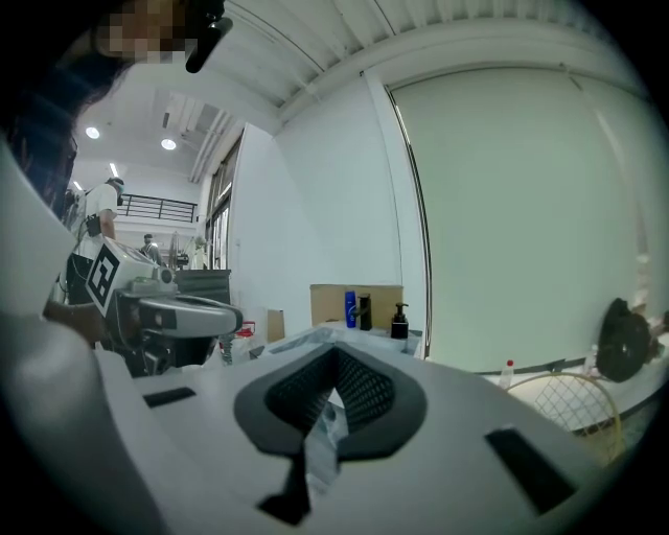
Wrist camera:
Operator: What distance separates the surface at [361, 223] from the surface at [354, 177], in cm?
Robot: 29.8 cm
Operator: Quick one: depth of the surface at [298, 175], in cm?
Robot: 117.7 cm
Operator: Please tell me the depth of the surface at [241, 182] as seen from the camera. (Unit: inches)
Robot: 75.6 in
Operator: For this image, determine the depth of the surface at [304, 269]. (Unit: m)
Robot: 1.104 m
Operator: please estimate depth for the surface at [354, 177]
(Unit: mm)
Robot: 875 mm
